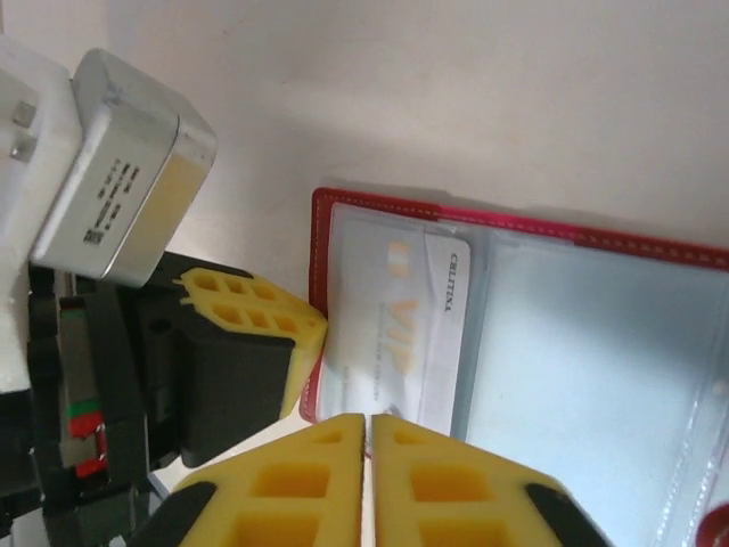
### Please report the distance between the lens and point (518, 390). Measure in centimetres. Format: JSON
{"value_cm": 14.0}

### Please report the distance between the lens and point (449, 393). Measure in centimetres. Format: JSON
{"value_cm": 15.7}

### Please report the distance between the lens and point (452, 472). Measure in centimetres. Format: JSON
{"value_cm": 7.1}

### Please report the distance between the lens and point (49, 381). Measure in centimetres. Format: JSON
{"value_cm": 11.4}

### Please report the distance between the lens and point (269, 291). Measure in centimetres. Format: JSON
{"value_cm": 18.3}

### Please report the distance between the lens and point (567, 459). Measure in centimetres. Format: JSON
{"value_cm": 13.3}

